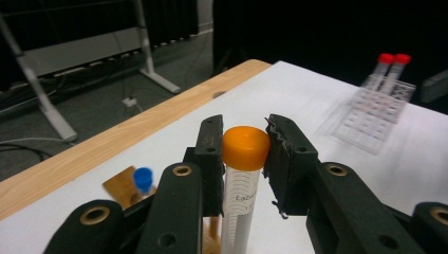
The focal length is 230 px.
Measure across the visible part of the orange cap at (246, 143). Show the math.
Real size: about 1.8 cm
Edge pixels: (246, 126), (246, 170)
Size in pixels = 170 - 126 = 44 px
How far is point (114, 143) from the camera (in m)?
0.426
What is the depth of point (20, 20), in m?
1.422
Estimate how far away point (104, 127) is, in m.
1.397
